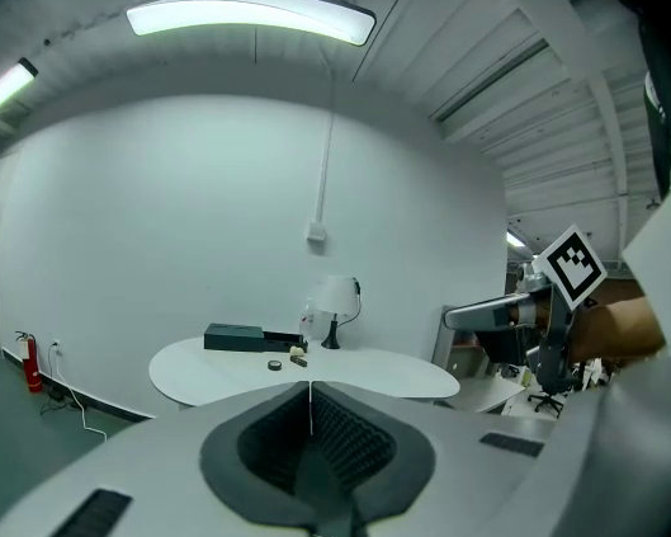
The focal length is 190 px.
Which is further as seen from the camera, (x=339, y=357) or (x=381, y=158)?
(x=381, y=158)

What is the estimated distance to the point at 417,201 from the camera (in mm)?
1224

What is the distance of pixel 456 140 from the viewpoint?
1.350 m

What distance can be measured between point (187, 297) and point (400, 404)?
1.049m

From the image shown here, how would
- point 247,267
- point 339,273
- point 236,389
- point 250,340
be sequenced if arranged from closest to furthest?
point 236,389 → point 250,340 → point 247,267 → point 339,273

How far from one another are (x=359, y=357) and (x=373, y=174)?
1025mm

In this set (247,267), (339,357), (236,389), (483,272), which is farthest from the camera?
(483,272)

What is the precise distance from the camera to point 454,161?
54.02 inches

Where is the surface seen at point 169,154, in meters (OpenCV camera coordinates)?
(-0.871, -0.661, 0.744)

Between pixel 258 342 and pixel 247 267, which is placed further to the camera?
pixel 247 267

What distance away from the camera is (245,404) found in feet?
0.220

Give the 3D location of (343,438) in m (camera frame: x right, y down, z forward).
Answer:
(0.006, 0.078, 0.070)

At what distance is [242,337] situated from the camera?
65.6cm

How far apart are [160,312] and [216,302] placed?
32.2 centimetres

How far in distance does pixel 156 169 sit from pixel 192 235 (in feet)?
1.507

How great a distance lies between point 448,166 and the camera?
4.404ft

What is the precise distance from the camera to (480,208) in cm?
145.4

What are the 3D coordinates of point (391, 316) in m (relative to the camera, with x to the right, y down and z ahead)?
(0.347, 0.290, 1.145)

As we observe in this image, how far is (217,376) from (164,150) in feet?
3.909

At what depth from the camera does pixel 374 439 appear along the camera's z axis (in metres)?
0.057

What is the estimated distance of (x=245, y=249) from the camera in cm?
88.6

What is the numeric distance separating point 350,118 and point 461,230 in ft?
3.596

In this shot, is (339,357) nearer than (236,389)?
No
